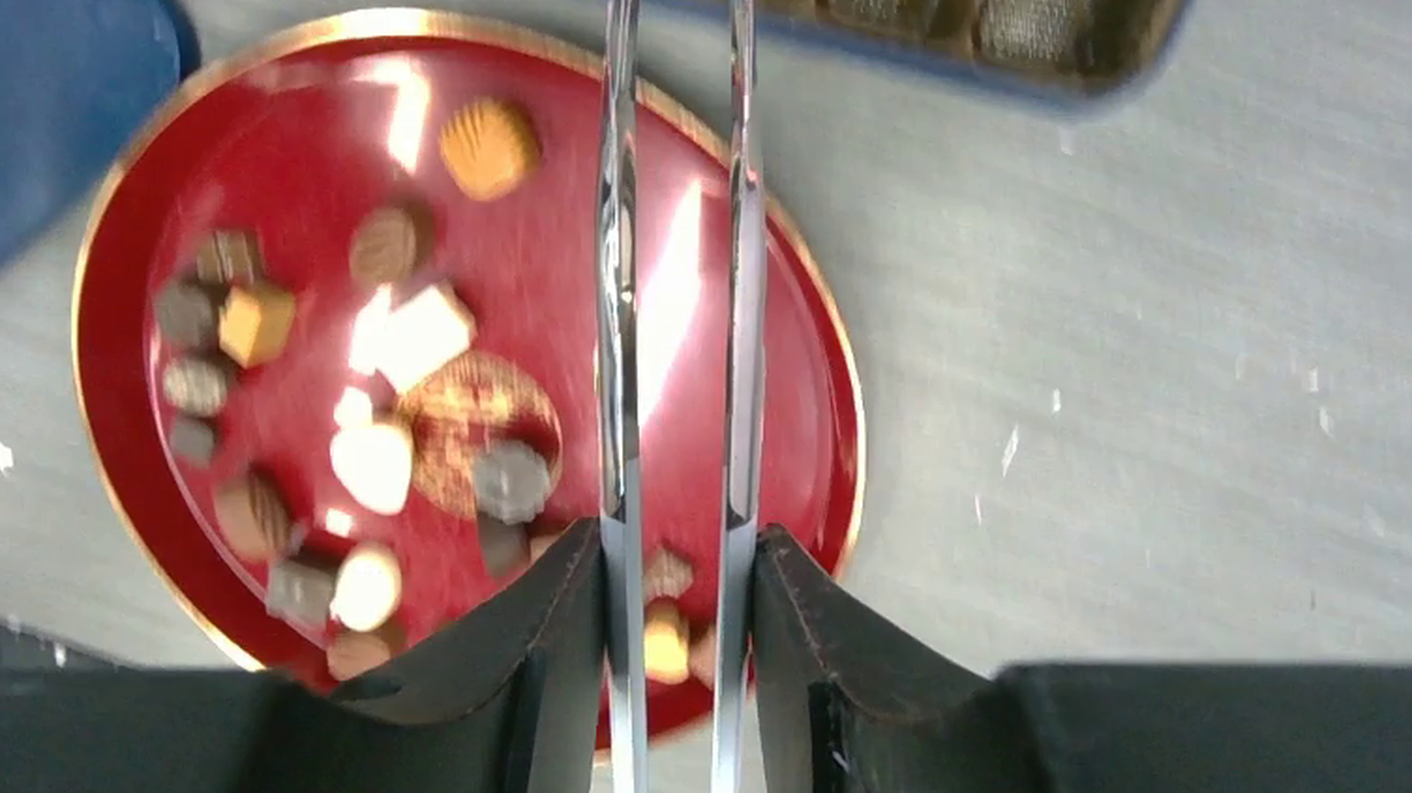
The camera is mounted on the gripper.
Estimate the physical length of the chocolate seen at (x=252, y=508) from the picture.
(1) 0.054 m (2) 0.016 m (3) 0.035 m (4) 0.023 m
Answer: 3
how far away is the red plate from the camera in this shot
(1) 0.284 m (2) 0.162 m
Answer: 1
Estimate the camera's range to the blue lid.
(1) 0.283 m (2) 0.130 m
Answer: 1
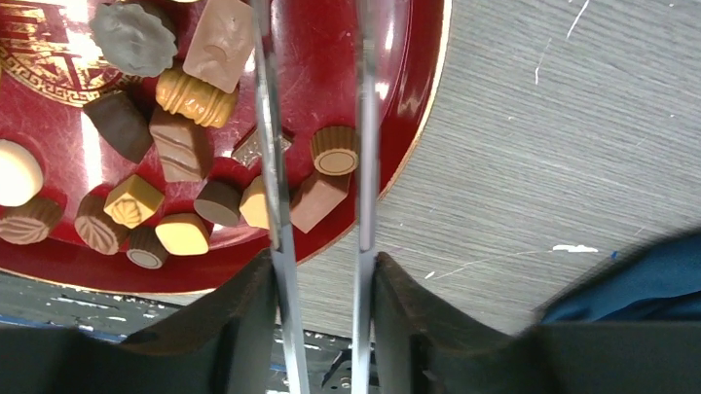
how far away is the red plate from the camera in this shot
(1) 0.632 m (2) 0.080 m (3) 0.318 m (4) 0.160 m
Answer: 4
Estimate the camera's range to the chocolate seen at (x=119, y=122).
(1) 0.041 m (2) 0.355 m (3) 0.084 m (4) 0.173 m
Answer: 4
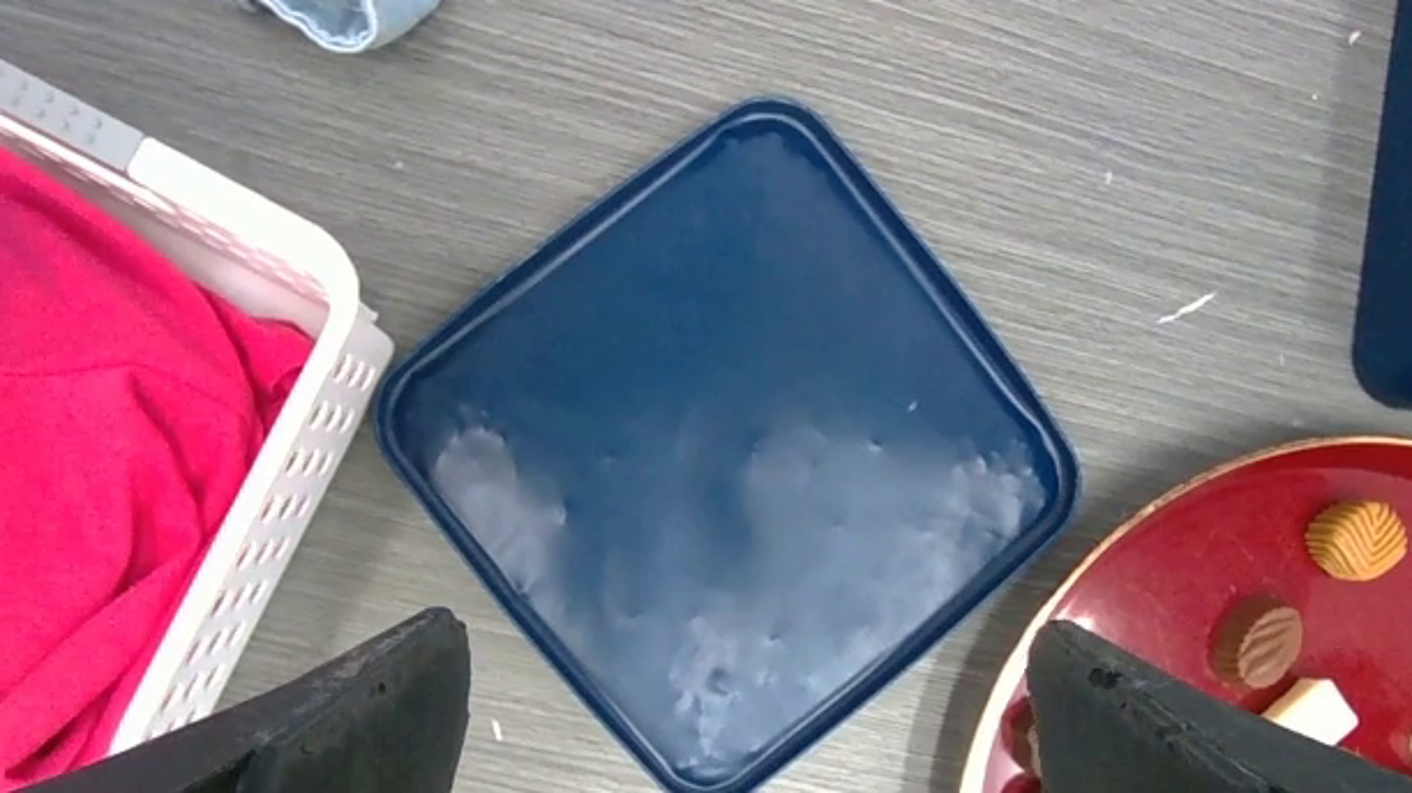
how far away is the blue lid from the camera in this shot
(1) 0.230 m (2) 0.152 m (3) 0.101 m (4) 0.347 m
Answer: 4
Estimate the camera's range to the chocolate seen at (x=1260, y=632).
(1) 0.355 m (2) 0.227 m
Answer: 1
